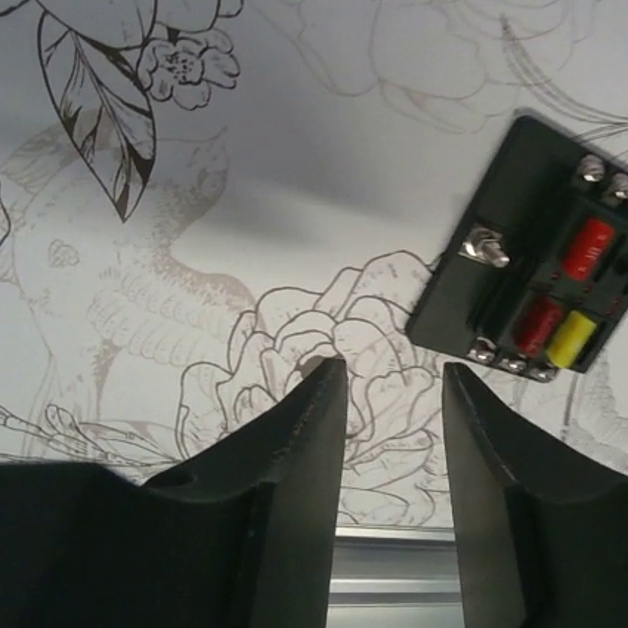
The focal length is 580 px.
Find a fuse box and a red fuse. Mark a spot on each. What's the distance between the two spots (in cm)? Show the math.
Fuse box: pixel (551, 254), depth ≈ 18.7 cm
Red fuse: pixel (594, 237), depth ≈ 17.9 cm
Gap across the image ≈ 1.2 cm
Depth gap = 18.7 - 17.9 = 0.8 cm
Total distance = √(gap across the image² + depth gap²) = √(1.2² + 0.8²) = 1.4 cm
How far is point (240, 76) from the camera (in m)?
0.15
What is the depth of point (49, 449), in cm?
18.8
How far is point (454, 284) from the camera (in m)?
0.20
